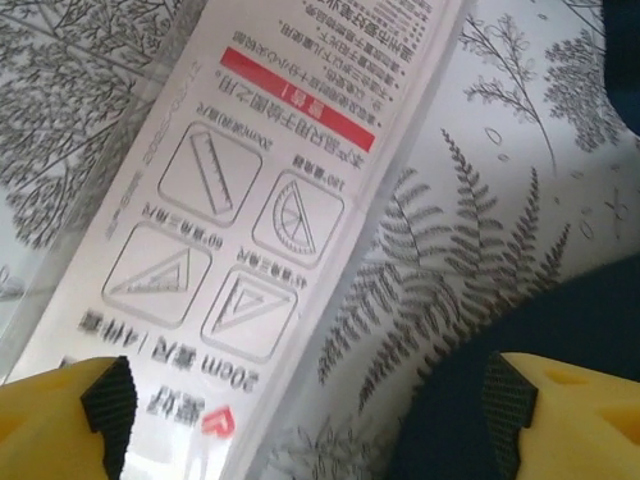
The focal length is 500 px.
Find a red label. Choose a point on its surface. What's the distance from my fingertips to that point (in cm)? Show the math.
Where the fingertips would meet: at (310, 377), depth ≈ 9.4 cm
Red label: at (252, 72), depth ≈ 15.7 cm
Forward = object depth - fingertip depth = 15.7 - 9.4 = 6.3 cm
Right of the fingertips ≈ -1.7 cm
Down from the fingertips ≈ -7.3 cm
Straight-line distance = √(forward² + right² + down²) = √(6.3² + (-1.7)² + (-7.3)²) = 9.8 cm
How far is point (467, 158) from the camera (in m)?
0.184
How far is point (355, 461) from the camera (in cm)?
16.9
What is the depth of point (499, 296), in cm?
18.8
